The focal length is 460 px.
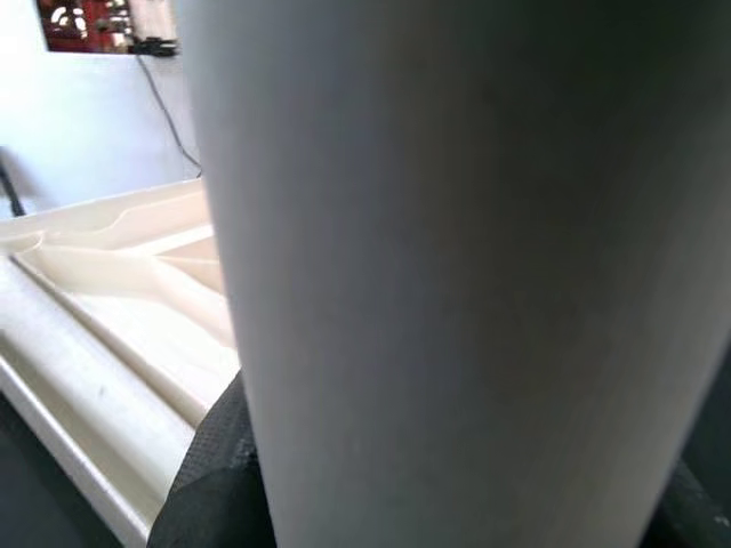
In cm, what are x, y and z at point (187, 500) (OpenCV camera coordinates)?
(-2.3, 3.0, 6.0)

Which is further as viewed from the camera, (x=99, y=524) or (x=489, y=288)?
(x=99, y=524)

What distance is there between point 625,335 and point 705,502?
0.033 metres

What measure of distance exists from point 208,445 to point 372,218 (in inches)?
1.68

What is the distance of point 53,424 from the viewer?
225mm

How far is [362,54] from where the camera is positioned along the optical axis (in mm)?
40

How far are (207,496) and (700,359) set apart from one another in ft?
0.206

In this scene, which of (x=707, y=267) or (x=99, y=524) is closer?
(x=707, y=267)

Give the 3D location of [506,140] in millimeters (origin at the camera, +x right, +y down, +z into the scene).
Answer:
(12, -11, 40)

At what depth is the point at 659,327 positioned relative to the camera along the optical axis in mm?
48

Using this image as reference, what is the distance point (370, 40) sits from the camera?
0.130 feet

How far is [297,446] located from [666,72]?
5.5 centimetres

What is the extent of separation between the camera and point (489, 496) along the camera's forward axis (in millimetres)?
55

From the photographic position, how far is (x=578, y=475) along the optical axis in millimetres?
55

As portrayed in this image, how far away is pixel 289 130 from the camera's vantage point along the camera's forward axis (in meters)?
0.044

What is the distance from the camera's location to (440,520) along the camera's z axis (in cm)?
5.7

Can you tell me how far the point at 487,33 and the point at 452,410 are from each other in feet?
0.121

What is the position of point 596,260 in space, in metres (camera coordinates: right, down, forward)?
(0.022, -0.001, 0.044)

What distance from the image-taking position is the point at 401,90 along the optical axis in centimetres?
4.0

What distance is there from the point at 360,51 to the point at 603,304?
0.033 m
